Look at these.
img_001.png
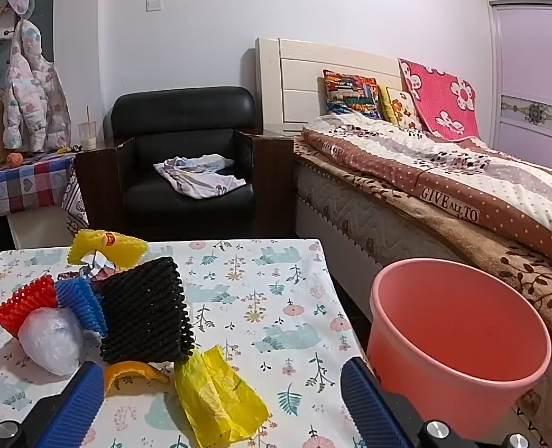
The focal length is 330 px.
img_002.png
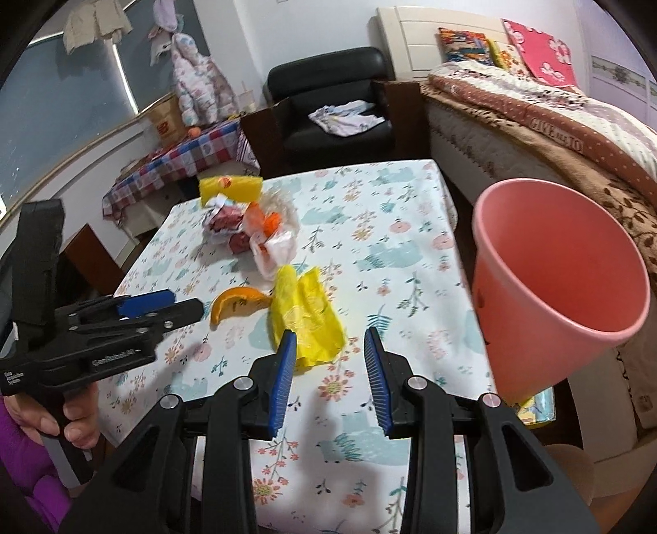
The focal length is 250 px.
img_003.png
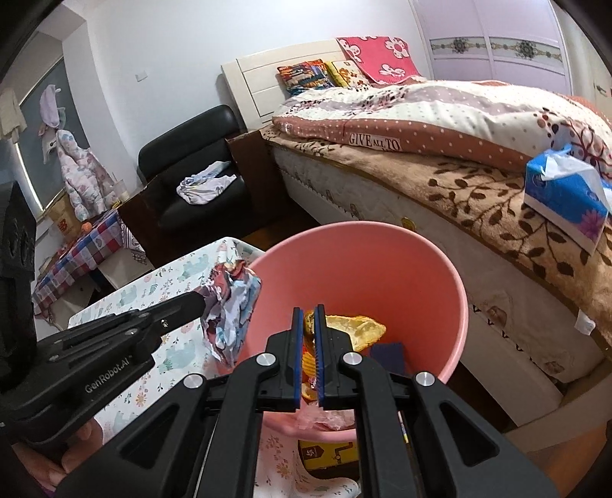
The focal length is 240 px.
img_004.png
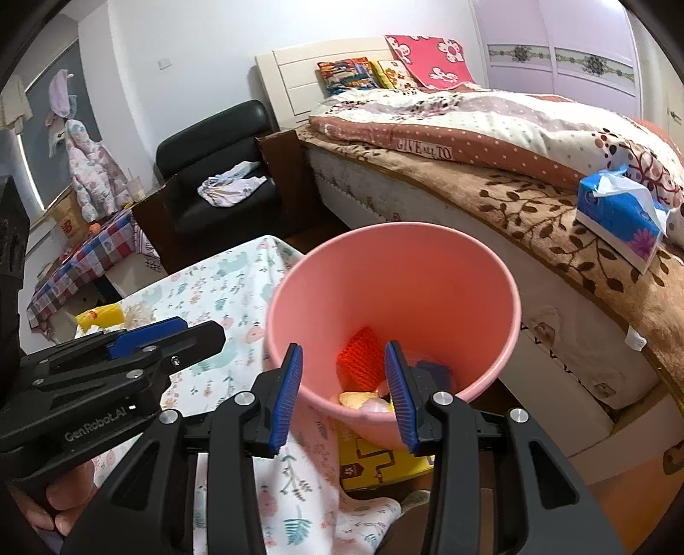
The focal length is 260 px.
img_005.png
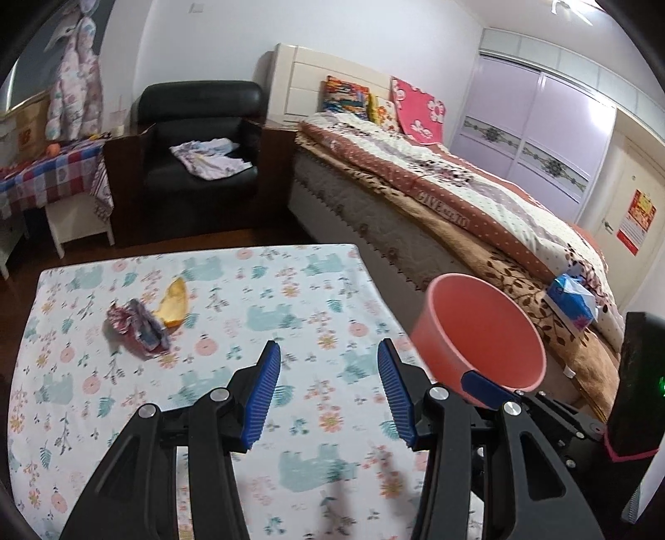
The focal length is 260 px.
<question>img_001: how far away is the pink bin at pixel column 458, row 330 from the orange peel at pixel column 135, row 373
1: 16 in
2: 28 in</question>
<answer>1</answer>
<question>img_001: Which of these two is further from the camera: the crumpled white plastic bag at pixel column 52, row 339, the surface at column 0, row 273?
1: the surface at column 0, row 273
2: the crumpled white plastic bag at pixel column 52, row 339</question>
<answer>1</answer>
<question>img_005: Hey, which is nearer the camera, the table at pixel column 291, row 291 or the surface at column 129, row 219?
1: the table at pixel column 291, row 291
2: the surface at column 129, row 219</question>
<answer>1</answer>
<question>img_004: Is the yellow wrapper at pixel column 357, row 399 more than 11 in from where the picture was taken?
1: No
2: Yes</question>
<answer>2</answer>
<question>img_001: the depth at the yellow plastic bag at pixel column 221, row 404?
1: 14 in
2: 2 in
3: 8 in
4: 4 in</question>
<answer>3</answer>
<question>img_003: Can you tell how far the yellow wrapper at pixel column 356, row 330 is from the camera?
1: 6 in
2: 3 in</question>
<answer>1</answer>
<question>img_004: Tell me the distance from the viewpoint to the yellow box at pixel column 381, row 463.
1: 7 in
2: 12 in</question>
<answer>2</answer>
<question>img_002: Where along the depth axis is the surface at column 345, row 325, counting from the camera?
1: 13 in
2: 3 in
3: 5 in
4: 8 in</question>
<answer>4</answer>
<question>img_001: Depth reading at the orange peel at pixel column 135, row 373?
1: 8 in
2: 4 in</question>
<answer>1</answer>
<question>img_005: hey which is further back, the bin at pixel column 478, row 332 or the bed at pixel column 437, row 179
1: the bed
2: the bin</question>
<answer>1</answer>
